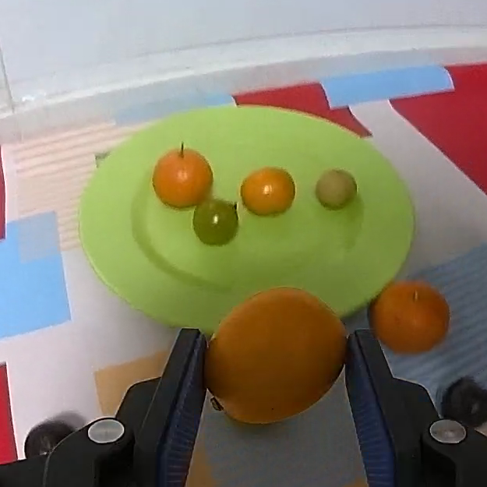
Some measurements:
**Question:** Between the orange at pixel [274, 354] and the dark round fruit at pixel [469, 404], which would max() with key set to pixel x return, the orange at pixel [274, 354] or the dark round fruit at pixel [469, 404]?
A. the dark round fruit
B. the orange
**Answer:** A

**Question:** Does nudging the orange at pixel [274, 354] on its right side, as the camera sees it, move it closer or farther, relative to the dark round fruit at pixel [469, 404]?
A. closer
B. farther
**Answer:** B

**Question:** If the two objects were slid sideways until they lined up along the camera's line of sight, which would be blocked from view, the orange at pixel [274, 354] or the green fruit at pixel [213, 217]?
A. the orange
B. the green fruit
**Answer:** B

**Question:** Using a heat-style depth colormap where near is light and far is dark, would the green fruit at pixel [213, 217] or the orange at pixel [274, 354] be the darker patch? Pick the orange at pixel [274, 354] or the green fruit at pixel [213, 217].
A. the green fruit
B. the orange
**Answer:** A

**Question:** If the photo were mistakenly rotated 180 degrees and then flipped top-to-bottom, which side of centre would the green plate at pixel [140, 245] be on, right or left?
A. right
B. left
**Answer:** A

